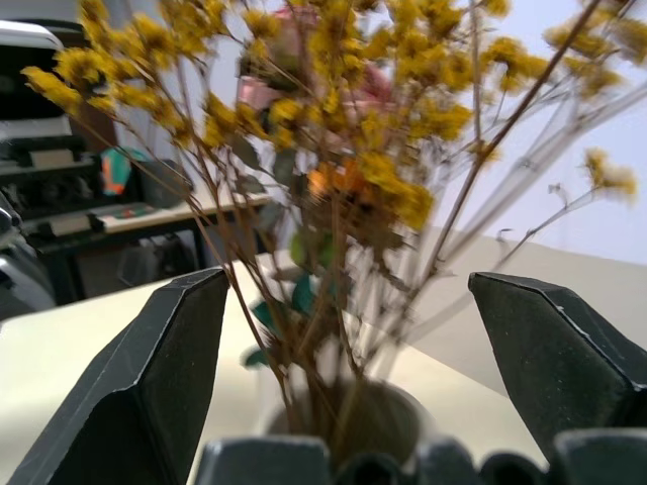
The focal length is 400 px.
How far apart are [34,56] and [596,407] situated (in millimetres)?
268

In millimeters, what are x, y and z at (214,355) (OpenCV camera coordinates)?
(-24, 26, 92)

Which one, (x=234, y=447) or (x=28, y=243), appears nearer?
(x=234, y=447)

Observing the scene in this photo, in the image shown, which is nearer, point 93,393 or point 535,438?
point 93,393

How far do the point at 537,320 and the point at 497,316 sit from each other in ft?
0.049

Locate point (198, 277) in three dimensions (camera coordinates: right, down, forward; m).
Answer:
(-0.027, 0.008, 0.089)

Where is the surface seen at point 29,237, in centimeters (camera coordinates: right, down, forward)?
(-15.3, -0.3, 20.8)

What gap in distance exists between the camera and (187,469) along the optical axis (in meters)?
0.072

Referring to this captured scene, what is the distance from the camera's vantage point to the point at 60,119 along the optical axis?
0.753ft

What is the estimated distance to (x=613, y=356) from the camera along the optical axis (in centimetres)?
6.1

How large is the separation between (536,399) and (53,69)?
0.261m

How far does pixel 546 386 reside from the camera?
0.075 metres

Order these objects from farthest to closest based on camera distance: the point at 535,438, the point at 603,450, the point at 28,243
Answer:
the point at 28,243, the point at 535,438, the point at 603,450

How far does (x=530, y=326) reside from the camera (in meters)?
0.080

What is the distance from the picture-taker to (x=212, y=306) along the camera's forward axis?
9.2 centimetres

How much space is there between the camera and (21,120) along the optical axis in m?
0.216

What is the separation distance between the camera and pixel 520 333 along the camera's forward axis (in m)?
0.083

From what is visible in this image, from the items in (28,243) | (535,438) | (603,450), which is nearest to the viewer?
(603,450)

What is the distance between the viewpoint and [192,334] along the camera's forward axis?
7.7 centimetres

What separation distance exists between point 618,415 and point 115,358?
0.254 feet

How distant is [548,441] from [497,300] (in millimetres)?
29
